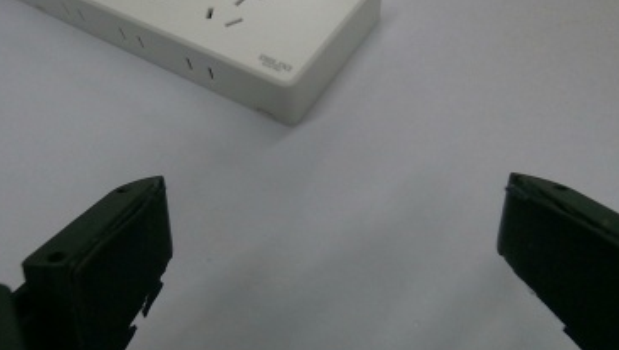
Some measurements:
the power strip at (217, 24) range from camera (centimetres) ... 15.7
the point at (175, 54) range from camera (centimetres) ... 16.4
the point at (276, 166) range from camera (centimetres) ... 14.9
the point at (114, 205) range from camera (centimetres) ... 7.4
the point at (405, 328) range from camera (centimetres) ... 11.8
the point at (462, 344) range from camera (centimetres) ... 11.5
